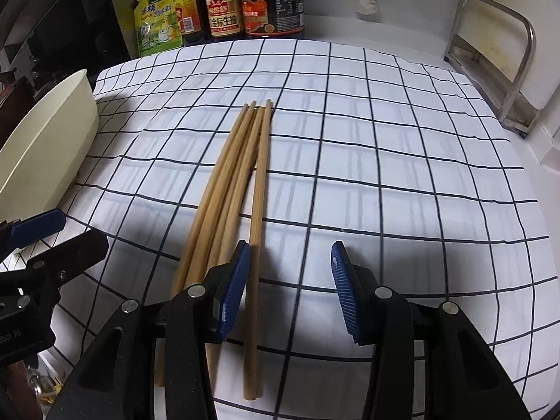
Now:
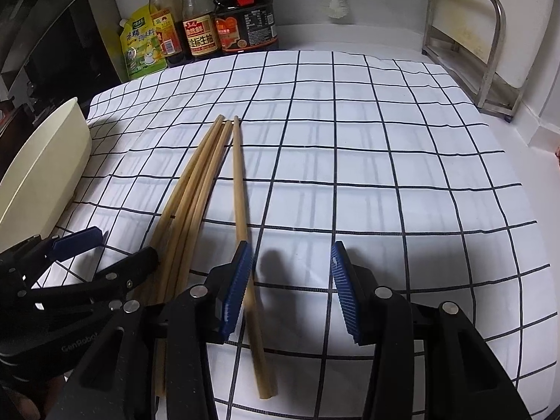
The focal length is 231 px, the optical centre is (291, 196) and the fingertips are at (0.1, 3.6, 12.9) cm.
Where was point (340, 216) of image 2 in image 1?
[386, 219]
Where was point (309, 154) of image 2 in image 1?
[352, 151]
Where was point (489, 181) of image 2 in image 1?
[511, 196]
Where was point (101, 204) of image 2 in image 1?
[111, 188]
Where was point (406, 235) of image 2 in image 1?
[444, 242]
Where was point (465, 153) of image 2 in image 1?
[491, 166]
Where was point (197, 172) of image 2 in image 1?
[232, 160]
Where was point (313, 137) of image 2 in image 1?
[353, 134]
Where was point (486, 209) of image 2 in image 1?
[509, 221]
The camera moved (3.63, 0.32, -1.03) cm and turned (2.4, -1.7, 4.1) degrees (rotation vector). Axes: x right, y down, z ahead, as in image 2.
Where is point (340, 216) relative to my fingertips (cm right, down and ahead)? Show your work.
Same point in image 1: (386, 219)
Lens distortion: too large to triangulate
Depth by eye ≈ 15.2 cm
Right of the camera = (x - centre x) * depth / focal length = (340 - 291) * 15.2 / 231 = 3.2 cm
Down from the camera = (y - centre y) * depth / focal length = (216 - 196) * 15.2 / 231 = 1.3 cm
Offset = (right, down, depth) - fingertips = (3.2, 1.3, 15.2) - (0.1, 3.6, 12.9) = (3.1, -2.3, 2.3) cm
Is that point where the fingertips would close? no
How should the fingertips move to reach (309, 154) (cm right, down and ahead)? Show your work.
Same point in image 1: (352, 151)
Lens distortion: small
Corrected for the turn = (352, 151) rotated by (-2.4, 1.7, -4.1) degrees = (356, 156)
Disparity in x = 356 - 309 = 47 px
Pixels from centre = 356 - 291 = 65 px
Depth = (focal length * move right - pixels from centre * move ahead) / disparity = (231 * 3.63 - 65 * (-1.03)) / 47 = (838.53 - (-66.95)) / 47 = 905.48 / 47 = 19.3 cm
Right of the camera = (x - centre x) * depth / focal length = (309 - 291) * 19.3 / 231 = 1.5 cm
Down from the camera = (y - centre y) * depth / focal length = (154 - 196) * 19.3 / 231 = -3.5 cm
Offset = (right, down, depth) - fingertips = (1.5, -3.5, 19.3) - (0.1, 3.6, 12.9) = (1.4, -7.1, 6.4) cm
Is that point where the fingertips would close? no
